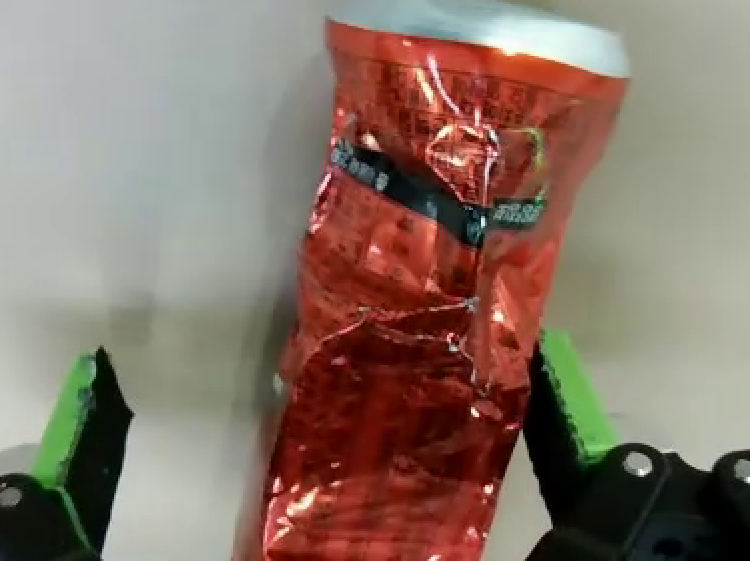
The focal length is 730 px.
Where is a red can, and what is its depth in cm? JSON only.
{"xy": [450, 293], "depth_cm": 10.5}
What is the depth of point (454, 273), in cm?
10.4
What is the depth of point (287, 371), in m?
0.119
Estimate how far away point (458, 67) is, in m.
0.098
